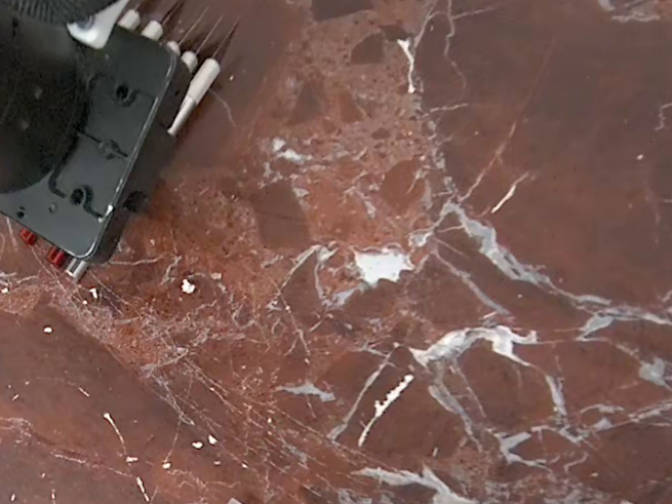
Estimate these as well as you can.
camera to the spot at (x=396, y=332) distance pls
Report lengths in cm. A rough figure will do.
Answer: 29 centimetres.
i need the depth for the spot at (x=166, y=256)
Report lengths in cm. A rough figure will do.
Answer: 30 centimetres.
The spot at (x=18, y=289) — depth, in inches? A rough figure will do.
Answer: 12 inches.
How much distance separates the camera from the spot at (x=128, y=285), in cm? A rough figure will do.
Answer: 30 centimetres.
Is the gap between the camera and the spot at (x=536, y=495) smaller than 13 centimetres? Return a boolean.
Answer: False
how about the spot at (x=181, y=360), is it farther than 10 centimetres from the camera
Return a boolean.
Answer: True
